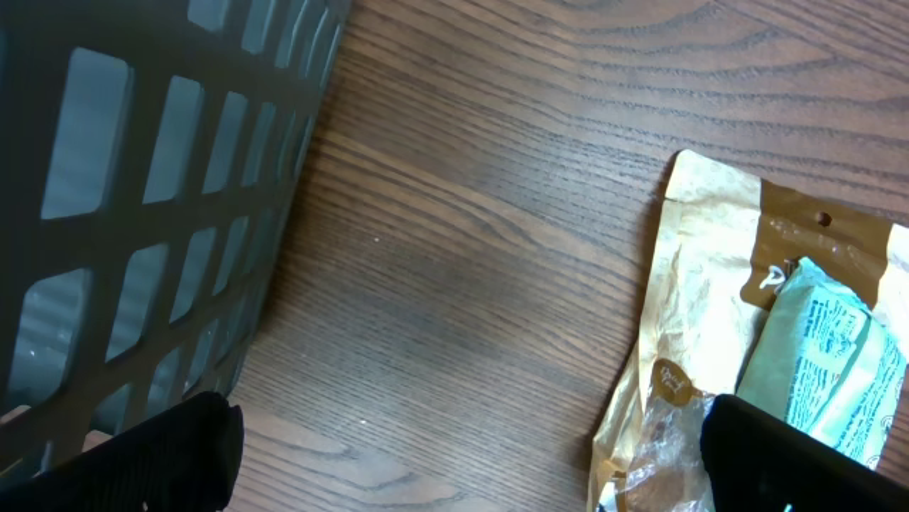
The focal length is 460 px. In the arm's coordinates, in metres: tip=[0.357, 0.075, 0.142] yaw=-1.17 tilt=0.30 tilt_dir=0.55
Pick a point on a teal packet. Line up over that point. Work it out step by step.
Teal packet: at (825, 370)
Spot straight below the gripper: (467, 274)
Error right in the picture ≈ 0.154 m
Error up in the picture ≈ -0.027 m
Picture right, in the arm's axes = (cos(yaw), sin(yaw)) = (cos(-1.17), sin(-1.17)) = (0.390, -0.921)
Picture up, in the arm's axes = (-sin(yaw), cos(yaw)) = (0.921, 0.390)
Move = error right × picture right + error up × picture up = 0.154 × (0.390, -0.921) + (-0.027) × (0.921, 0.390) = (0.035, -0.152) m
Goal = tip + move = (0.357, 0.075) + (0.035, -0.152) = (0.392, -0.077) m
Length of the move = √(0.035² + (-0.152)²) = 0.156 m
Lined up before the move (within 0.02 m)? 0.156 ≥ 0.02, so no
